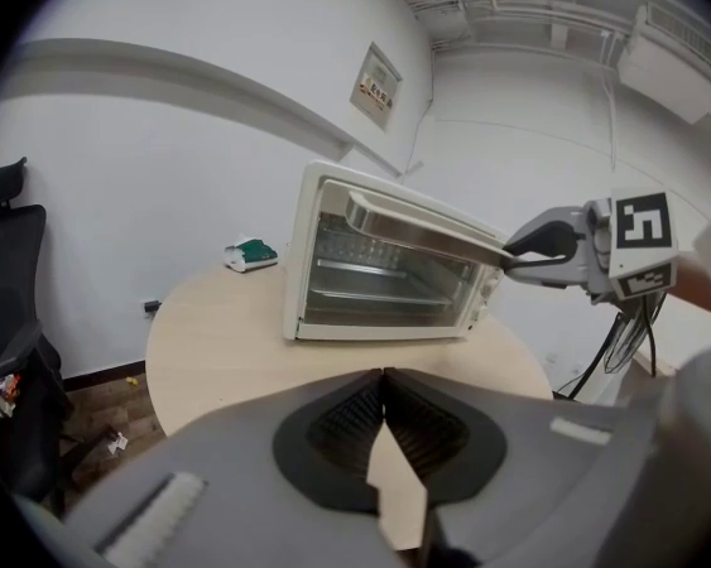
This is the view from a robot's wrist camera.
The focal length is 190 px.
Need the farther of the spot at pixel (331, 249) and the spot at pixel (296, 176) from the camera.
spot at pixel (296, 176)

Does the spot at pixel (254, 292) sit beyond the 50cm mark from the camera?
No

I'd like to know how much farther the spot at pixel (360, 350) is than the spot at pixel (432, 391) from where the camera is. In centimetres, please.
25.7

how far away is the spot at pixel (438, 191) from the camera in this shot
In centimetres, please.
145.7

